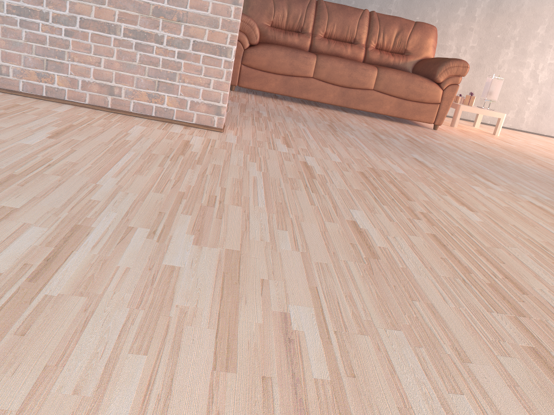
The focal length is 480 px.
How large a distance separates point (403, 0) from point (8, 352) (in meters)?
5.98

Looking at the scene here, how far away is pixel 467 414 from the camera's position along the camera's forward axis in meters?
0.75

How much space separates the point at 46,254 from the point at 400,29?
4656 mm

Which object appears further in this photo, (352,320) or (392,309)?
(392,309)

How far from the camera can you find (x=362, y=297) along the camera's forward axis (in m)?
1.05

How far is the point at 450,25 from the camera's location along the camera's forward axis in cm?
582

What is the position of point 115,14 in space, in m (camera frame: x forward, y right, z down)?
(2.23, -0.75, -0.90)

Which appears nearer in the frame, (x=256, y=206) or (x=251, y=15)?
(x=256, y=206)

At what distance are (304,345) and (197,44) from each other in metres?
1.83

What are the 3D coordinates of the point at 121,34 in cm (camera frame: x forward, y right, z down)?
(226, -73, -81)

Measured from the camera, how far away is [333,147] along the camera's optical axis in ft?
8.73

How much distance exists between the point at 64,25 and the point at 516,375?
7.49ft

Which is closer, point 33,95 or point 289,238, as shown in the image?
point 289,238

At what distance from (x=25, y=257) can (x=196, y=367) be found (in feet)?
1.46

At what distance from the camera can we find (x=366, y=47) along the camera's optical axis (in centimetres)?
483

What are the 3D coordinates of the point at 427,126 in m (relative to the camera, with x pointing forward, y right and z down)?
(4.67, 1.46, -0.79)

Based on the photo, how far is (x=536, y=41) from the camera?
5942mm

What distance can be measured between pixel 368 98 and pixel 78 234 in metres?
3.65

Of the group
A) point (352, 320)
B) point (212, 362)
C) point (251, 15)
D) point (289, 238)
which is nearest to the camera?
point (212, 362)

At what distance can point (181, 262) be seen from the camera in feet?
3.41

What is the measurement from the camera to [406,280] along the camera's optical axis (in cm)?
118

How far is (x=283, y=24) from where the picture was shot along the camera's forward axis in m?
4.75

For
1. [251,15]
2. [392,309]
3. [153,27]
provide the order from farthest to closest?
[251,15], [153,27], [392,309]
